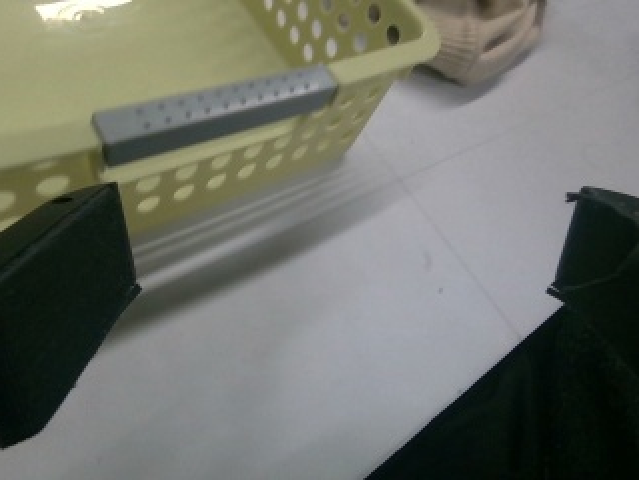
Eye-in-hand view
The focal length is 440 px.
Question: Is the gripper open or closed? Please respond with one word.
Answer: Open

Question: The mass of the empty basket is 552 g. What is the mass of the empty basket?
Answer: The empty basket has a mass of 552 g.

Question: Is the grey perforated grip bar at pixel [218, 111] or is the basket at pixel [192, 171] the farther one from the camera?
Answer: The basket

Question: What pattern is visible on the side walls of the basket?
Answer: Rows of round holes

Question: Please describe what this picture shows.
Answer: A pale yellow plastic basket with a grey handle stands on a light surface beside a beige fabric item, with the dark jaws of a gripper in the foreground.

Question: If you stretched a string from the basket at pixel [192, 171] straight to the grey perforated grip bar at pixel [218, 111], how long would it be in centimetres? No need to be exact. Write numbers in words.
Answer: Five centimetres

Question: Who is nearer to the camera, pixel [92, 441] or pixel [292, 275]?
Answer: Pixel [92, 441]

